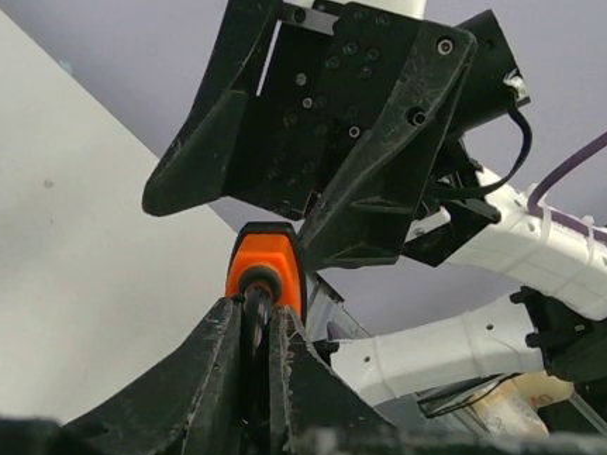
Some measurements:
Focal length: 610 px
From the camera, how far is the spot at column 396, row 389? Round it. Roughly 58 cm.
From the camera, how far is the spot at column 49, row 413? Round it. Roughly 54 cm.
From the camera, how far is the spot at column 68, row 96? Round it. Roughly 80 cm.
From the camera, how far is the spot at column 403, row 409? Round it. Roughly 92 cm.
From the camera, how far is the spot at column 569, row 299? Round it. Roughly 49 cm.
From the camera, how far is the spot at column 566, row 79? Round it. Roughly 76 cm.
